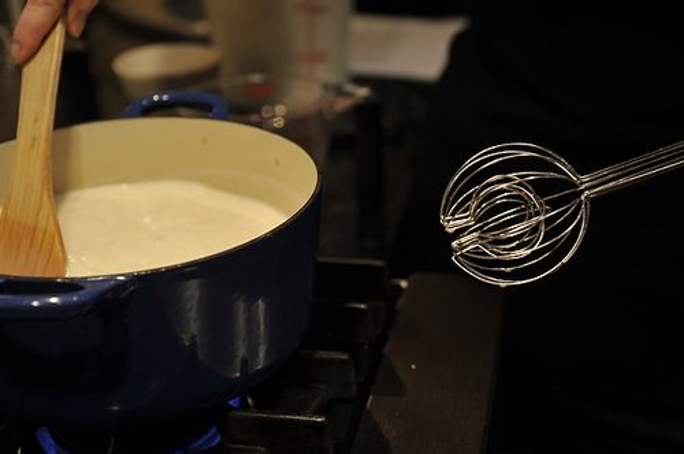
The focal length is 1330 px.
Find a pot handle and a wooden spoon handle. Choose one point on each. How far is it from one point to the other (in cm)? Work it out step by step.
Pot handle: pixel (179, 101), depth: about 118.6 cm
Wooden spoon handle: pixel (41, 95), depth: about 107.5 cm
Offset in the image plane: about 9.9 cm
Depth offset = 118.6 - 107.5 = 11.1 cm
Total distance = sqrt(offset in the image plane^2 + depth offset^2) = sqrt(9.9^2 + 11.1^2) = 14.9 cm
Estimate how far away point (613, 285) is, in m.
1.311
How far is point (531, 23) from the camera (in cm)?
139.0
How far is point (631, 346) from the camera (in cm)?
131.1
